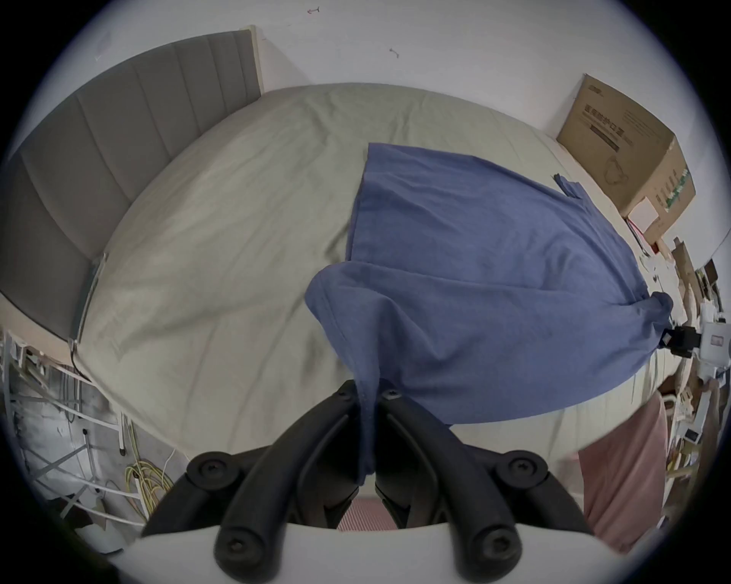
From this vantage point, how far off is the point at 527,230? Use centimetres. Maybe 23.3 cm.
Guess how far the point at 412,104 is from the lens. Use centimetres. Around 45.9 cm.
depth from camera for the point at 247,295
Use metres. It's 0.174 m away.
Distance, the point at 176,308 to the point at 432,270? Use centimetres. It's about 25.7 cm.
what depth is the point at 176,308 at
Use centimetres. Close to 16.1 cm.
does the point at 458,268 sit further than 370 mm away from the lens nope
